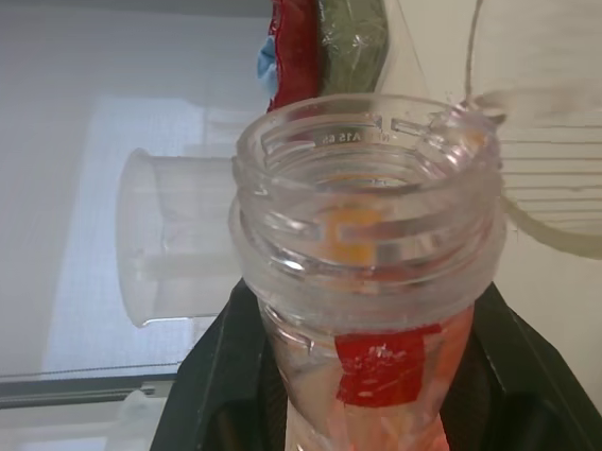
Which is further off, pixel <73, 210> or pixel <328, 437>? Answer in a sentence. Of pixel <73, 210> and pixel <328, 437>, the more distant from the viewpoint is pixel <73, 210>.
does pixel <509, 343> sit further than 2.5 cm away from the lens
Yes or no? Yes.
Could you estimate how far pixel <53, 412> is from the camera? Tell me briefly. Pixel <53, 412> appears at a camera distance of 75.9 cm.
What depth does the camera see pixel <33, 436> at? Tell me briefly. Pixel <33, 436> is at a depth of 74.6 cm.
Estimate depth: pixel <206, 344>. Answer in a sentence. As far as I can tell, pixel <206, 344> is 6.4 cm from the camera.
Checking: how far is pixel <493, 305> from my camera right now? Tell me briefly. The range from the camera to pixel <493, 305> is 6.7 cm.
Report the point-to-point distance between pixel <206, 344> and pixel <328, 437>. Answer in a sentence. A string stretched from pixel <206, 344> to pixel <328, 437> would measure 2.5 cm.
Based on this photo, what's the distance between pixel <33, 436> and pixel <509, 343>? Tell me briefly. The distance of pixel <33, 436> from pixel <509, 343> is about 92.5 cm.
